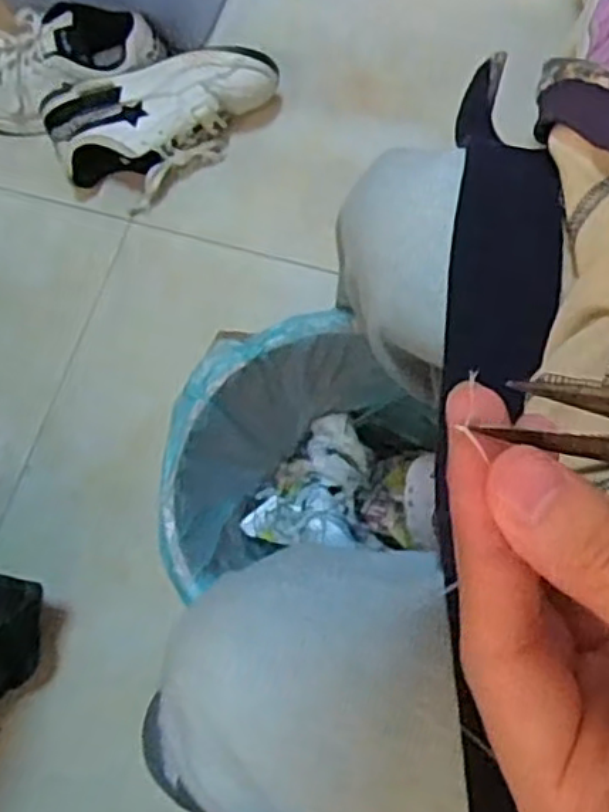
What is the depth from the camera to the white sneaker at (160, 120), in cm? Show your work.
Opposite edges: (48, 138), (279, 70)
Real size across the line of sight ~ 28.1 cm
Size in pixels = sqrt((279 - 48)**2 + (138 - 70)**2) = 241 px
Focal length ~ 840 px
Distance = focal length * real size / size in pixels = 840 * 28.1 / 241 = 97.9 cm
